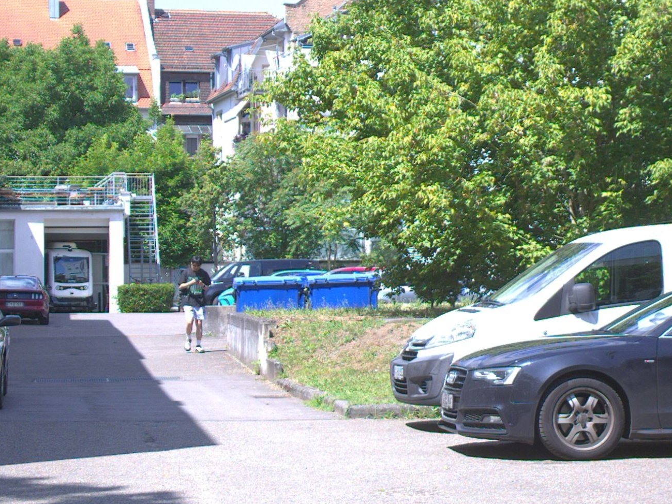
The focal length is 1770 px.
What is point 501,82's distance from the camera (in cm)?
2570

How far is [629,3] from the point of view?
79.0ft

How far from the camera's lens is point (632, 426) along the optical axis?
43.7ft

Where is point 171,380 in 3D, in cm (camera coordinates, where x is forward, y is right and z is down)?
(2584, -239, 186)

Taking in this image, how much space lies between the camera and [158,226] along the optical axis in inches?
2907

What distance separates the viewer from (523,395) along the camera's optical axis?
13.3m

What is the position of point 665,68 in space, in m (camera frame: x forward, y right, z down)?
(23.42, 4.36, -2.42)

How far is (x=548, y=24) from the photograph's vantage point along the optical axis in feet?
79.6

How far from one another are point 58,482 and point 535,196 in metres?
14.6

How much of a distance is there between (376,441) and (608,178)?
10.5 meters

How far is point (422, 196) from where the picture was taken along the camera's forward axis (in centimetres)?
2462

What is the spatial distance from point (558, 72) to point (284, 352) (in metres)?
5.63

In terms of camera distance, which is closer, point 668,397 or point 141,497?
point 141,497

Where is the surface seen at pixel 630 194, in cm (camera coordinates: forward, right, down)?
(2456, 408, -78)

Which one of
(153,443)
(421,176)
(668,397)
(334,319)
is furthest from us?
(334,319)

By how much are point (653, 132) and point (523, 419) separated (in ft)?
36.1

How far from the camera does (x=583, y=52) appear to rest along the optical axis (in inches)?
949

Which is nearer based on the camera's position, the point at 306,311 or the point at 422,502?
the point at 422,502

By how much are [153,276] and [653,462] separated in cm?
6557

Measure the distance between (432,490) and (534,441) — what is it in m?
1.63

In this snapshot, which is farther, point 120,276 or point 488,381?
point 120,276

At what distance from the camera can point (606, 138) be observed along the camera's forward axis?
79.0 ft

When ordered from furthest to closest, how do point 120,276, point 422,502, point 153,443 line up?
point 120,276 → point 153,443 → point 422,502
